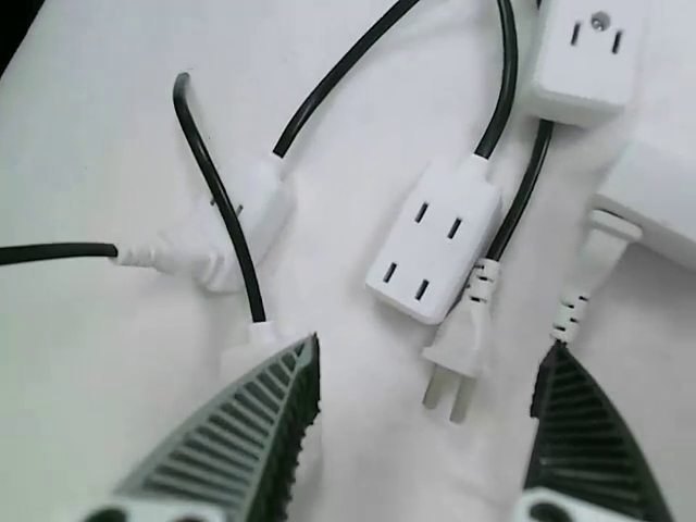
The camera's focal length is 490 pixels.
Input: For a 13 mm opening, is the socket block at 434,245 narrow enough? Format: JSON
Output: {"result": false}
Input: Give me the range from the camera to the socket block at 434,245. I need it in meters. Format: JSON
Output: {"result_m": 0.153}
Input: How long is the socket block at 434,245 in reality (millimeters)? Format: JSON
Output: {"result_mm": 53}
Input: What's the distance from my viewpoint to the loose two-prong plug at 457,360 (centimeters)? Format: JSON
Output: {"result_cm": 15.2}
